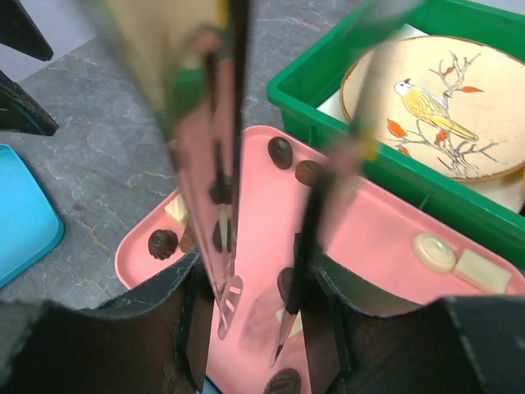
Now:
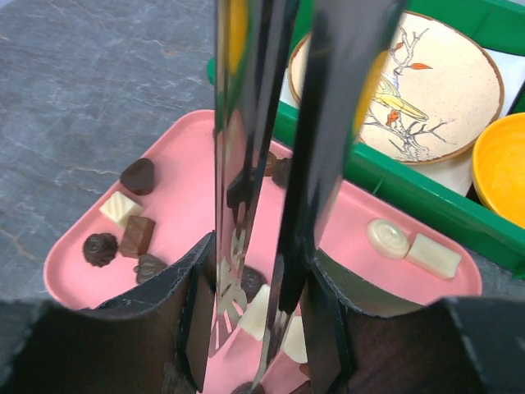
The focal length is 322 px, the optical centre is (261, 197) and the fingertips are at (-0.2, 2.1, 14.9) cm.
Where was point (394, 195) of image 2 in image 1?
[442, 210]
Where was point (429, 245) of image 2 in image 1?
[477, 260]
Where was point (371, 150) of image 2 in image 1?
[420, 165]
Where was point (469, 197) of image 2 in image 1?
[522, 214]
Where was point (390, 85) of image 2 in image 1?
[440, 107]
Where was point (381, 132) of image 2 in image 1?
[429, 150]
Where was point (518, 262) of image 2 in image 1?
out of view
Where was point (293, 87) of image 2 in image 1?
[344, 106]
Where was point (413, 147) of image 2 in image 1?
[461, 165]
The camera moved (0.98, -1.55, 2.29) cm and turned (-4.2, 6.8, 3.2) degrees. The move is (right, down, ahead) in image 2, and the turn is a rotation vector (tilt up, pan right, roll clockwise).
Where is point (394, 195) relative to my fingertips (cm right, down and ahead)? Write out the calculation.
In image 1: (442, 210)
Lens distortion: small
Without the rotation = (442, 210) rotated by (4.2, -6.8, -3.2) degrees = (395, 178)
Disparity in y = 178 − 195 = -17 px
Pixels from centre = 178 − 197 = -19 px
Depth = (focal length × move down − pixels from centre × move ahead) ÷ disparity = (322 × (-1.55) − (-19) × 2.29) ÷ (-17) = (-499.1 − (-43.51)) ÷ (-17) = -455.59 ÷ (-17) = 26.8 cm
Right of the camera = (x − centre x) × depth ÷ focal length = (394 − 261) × 26.8 ÷ 322 = 11.1 cm
Down from the camera = (y − centre y) × depth ÷ focal length = (195 − 197) × 26.8 ÷ 322 = -0.2 cm
From the fingertips = (right, down, depth) − fingertips = (11.1, -0.2, 26.8) − (-0.2, 2.1, 14.9) = (11.3, -2.3, 11.9) cm
Between the fingers? no
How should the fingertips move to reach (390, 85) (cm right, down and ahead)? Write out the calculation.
In image 1: (440, 107)
Lens distortion: small
Without the rotation = (440, 107) rotated by (4.2, -6.8, -3.2) degrees = (391, 78)
Disparity in y = 78 − 85 = -7 px, too small to triangulate
Depth ≈ 32.2 cm
Right of the camera ≈ 13.1 cm
Down from the camera ≈ -11.3 cm
From the fingertips = (right, down, depth) − fingertips = (13.1, -11.3, 32.2) − (-0.2, 2.1, 14.9) = (13.3, -13.4, 17.3) cm
Between the fingers? no
